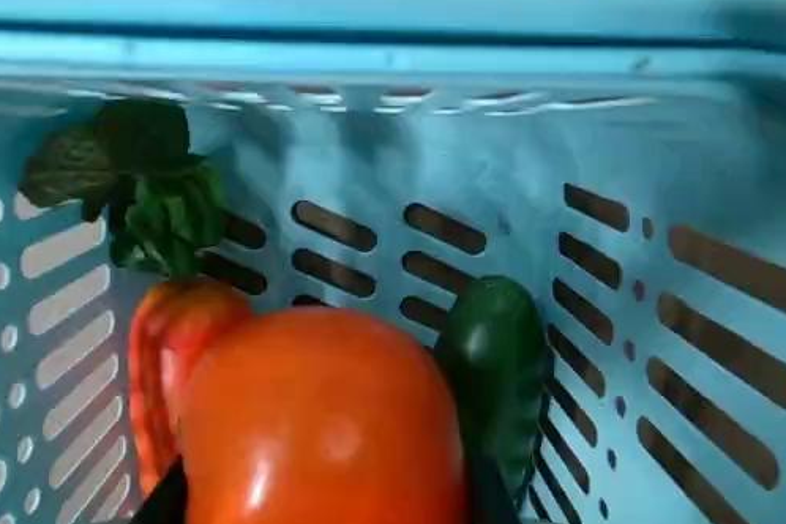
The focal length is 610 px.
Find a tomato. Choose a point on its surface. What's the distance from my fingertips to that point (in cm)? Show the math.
Where the fingertips would meet: at (339, 474), depth ≈ 15.6 cm
Tomato: at (324, 450), depth ≈ 12.1 cm
Forward = object depth − fingertip depth = 12.1 − 15.6 = -3.5 cm
Right of the fingertips ≈ -0.1 cm
Down from the fingertips ≈ -1.7 cm
Straight-line distance = √(forward² + right² + down²) = √((-3.5)² + (-0.1)² + (-1.7)²) = 3.9 cm
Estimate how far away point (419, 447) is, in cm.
12.6
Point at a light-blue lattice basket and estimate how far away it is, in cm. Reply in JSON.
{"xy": [635, 138], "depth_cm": 14.4}
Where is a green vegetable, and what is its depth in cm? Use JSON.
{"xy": [123, 161], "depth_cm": 17.7}
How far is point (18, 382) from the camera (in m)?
0.162
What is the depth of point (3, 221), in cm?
15.4
